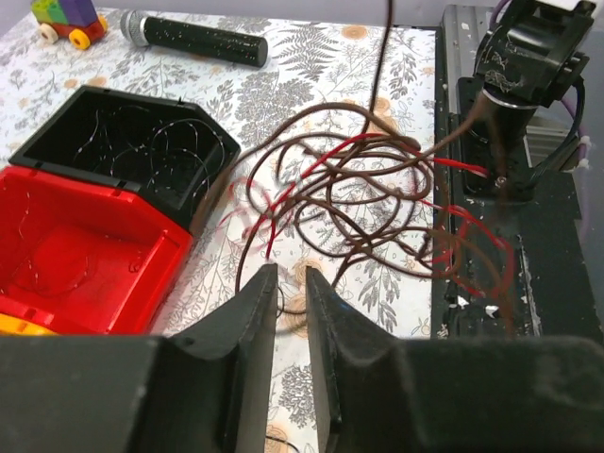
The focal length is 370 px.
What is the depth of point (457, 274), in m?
0.350
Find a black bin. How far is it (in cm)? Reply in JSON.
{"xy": [123, 151], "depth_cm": 41.8}
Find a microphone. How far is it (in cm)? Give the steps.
Position in the image: (198, 40)
Endpoints: (191, 53), (196, 24)
Size in pixels = sqrt((196 - 191)**2 + (53 - 24)**2) = 29 px
Physical size ~ 4.1 cm
Distance = focal length * physical size / size in pixels = 370 * 4.1 / 29 = 52.3 cm
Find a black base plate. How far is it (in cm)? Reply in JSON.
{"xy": [559, 274], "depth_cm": 34.1}
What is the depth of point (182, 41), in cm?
53.7
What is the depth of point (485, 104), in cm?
39.0
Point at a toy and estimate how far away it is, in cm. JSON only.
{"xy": [66, 19], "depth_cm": 56.2}
